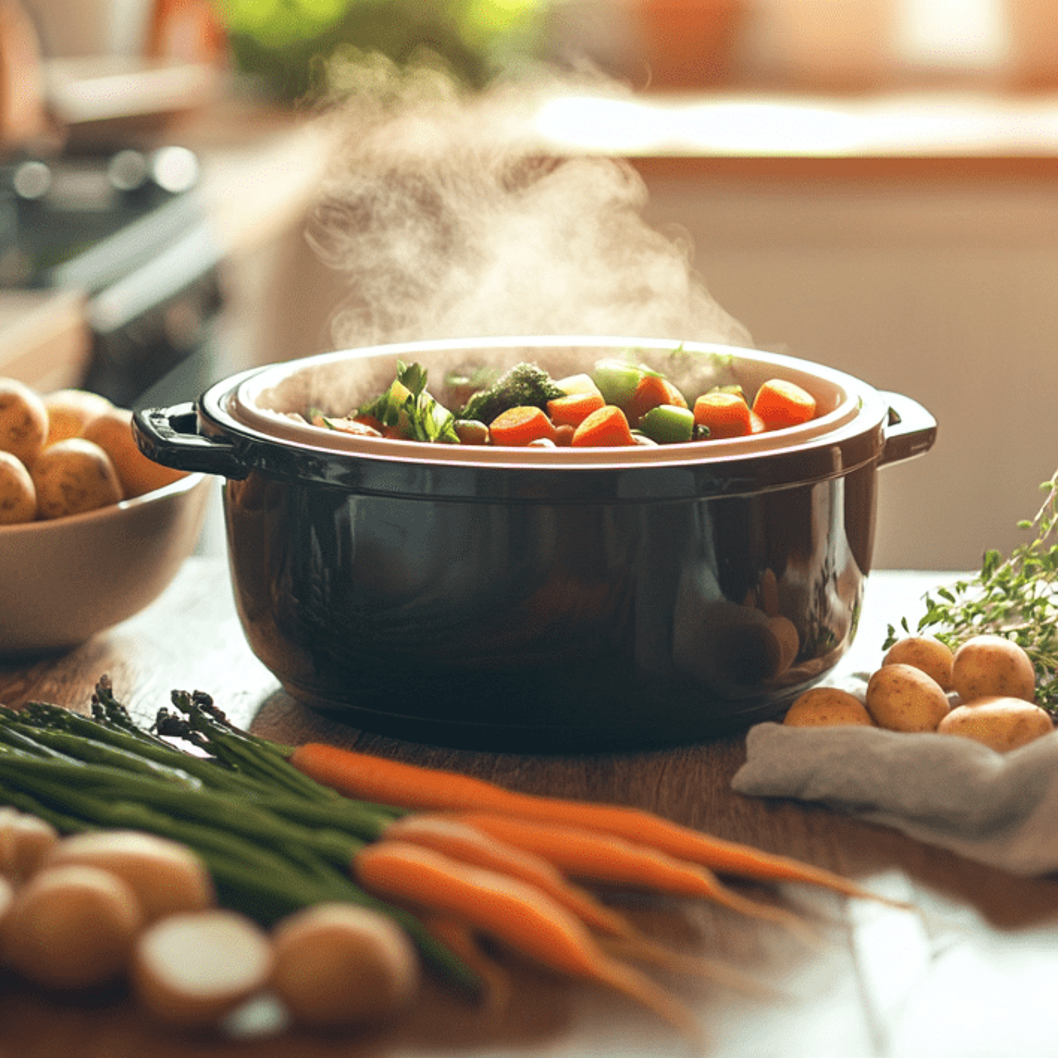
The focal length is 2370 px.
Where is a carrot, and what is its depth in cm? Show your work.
Location: (552, 809)
Opposite edges: (292, 755), (874, 894)
Size in pixels = √((874 - 292)² + (894 - 755)²) = 598 px
Actual size ≈ 22.2 cm
Distance from the camera = focal length · actual size / size in pixels = 2370 · 22.2 / 598 = 88.0 cm
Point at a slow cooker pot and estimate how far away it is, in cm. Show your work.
Location: (541, 547)
Opposite edges: (141, 446), (870, 559)
Size in pixels = √((870 - 141)² + (559 - 446)²) = 738 px
Actual size ≈ 29.0 cm
Distance from the camera = focal length · actual size / size in pixels = 2370 · 29.0 / 738 = 93.1 cm
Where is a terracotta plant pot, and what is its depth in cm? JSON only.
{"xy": [689, 26], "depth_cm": 295.7}
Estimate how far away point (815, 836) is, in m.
0.897
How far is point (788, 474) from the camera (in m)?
0.929
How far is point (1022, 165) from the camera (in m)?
2.225
